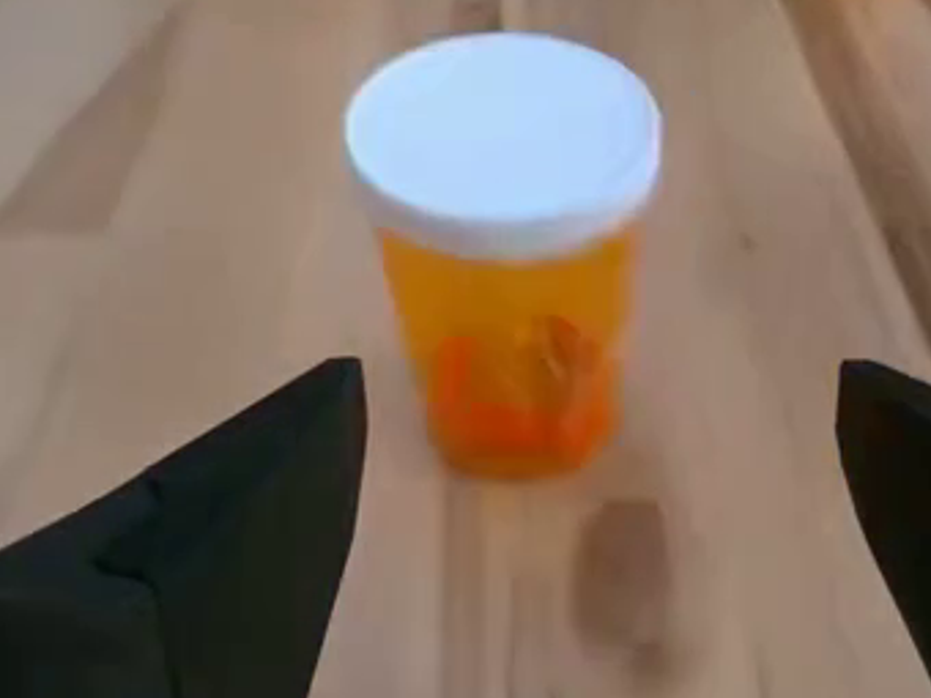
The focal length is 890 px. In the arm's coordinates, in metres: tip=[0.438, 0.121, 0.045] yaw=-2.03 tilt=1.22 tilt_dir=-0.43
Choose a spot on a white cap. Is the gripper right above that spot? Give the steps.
White cap: pixel (499, 124)
Spot straight below the gripper: (622, 597)
Offset right in the picture ≈ -0.014 m
Offset up in the picture ≈ 0.034 m
Picture right, in the arm's axes = (cos(yaw), sin(yaw)) = (cos(-2.03), sin(-2.03)) = (-0.443, -0.896)
Picture up, in the arm's axes = (-sin(yaw), cos(yaw)) = (0.896, -0.443)
Move = offset right * picture right + offset up * picture up = -0.014 * (-0.443, -0.896) + 0.034 * (0.896, -0.443) = (0.037, -0.003) m
New position = tip + move = (0.438, 0.121) + (0.037, -0.003) = (0.475, 0.118) m
Length of the move = sqrt(0.037^2 + (-0.003)^2) = 0.037 m
Lined up (within 0.02 m)? 0.037 >= 0.02, so no
